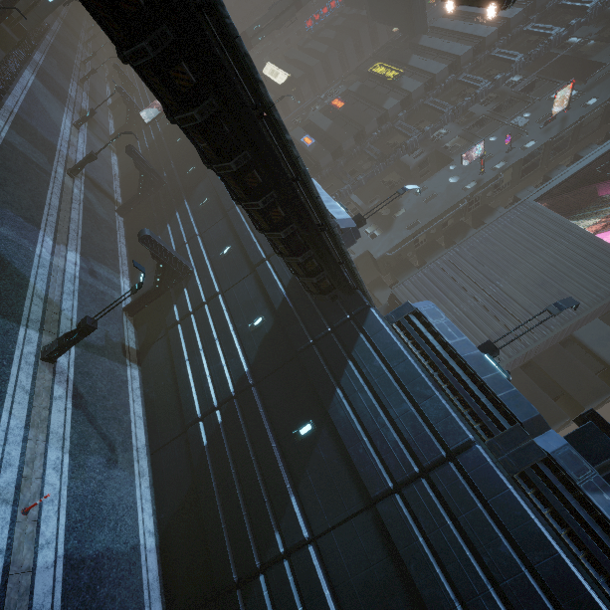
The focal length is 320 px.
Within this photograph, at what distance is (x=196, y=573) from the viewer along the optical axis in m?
11.0

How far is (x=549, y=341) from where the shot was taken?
2096 cm

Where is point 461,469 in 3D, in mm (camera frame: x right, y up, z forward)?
(4538, -4788, 9233)

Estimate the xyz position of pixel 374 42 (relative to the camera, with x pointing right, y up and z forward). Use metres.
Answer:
(11.56, 43.71, 54.01)

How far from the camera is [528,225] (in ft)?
77.6

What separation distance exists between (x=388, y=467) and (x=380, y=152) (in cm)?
3228

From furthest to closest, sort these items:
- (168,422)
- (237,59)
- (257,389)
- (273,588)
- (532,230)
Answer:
(532,230), (168,422), (257,389), (273,588), (237,59)

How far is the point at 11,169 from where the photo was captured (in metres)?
18.1

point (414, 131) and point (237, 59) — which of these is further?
point (414, 131)

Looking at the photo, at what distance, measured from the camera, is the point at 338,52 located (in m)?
53.7

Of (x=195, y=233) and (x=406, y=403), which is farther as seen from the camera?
(x=195, y=233)

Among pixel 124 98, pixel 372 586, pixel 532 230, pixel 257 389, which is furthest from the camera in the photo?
pixel 124 98

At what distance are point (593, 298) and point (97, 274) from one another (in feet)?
99.3

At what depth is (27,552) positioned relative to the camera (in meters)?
8.55

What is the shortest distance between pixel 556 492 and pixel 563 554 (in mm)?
1493

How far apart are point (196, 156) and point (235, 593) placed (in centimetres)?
2869

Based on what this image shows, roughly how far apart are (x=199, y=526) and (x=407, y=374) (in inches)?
376

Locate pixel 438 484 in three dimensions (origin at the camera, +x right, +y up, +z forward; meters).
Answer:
(3.87, -5.22, 9.22)

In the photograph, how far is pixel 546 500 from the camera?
866 centimetres

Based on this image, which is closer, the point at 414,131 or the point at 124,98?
the point at 414,131

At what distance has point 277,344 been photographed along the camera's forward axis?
1428 cm

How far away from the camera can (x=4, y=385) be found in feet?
35.1

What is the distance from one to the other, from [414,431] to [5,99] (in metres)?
32.9
